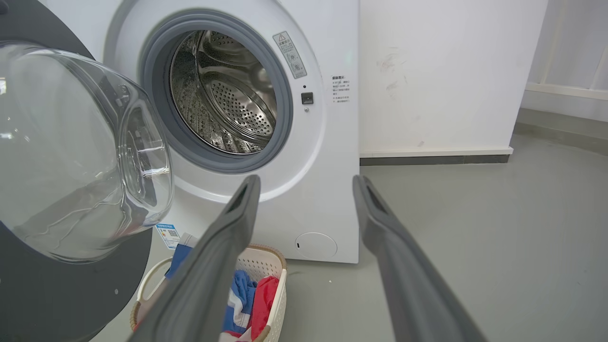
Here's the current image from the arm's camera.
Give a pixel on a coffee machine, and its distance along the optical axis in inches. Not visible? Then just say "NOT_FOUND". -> NOT_FOUND
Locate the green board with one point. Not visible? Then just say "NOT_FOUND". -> NOT_FOUND
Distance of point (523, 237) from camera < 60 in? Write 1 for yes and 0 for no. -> 1
